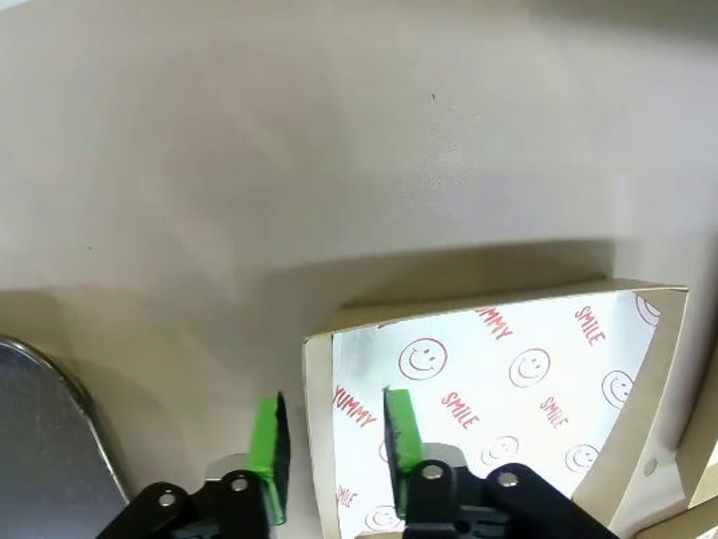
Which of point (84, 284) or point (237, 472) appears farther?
point (84, 284)

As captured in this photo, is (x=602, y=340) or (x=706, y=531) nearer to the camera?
(x=602, y=340)

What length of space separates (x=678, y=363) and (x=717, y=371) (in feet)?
0.08

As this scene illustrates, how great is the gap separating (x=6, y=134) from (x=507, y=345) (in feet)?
0.65

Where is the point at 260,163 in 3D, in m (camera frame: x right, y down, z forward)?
(-0.030, -0.033, 0.145)

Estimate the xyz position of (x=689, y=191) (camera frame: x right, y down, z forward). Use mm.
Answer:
(137, -32, 167)

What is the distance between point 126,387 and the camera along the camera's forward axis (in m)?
0.17

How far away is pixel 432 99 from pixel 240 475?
11.9cm

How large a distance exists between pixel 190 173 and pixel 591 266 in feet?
0.49

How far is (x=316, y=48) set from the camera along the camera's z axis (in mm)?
134

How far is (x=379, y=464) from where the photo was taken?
0.20 meters

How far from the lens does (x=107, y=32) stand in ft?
0.40

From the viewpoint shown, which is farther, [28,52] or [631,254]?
[631,254]

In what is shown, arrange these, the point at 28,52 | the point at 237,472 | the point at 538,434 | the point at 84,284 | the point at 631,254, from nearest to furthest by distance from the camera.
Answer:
1. the point at 237,472
2. the point at 28,52
3. the point at 84,284
4. the point at 631,254
5. the point at 538,434

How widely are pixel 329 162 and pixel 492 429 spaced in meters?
0.13

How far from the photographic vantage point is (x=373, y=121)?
0.14 metres

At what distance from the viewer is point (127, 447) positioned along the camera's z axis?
179 mm

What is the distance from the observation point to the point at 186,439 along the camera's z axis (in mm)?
180

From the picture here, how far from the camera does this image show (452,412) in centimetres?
19.0

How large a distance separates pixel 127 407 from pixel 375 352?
100 millimetres

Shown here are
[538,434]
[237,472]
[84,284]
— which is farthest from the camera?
[538,434]

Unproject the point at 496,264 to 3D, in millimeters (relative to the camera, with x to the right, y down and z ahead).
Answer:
(49, -2, 168)

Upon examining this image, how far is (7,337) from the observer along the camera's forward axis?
0.15 meters
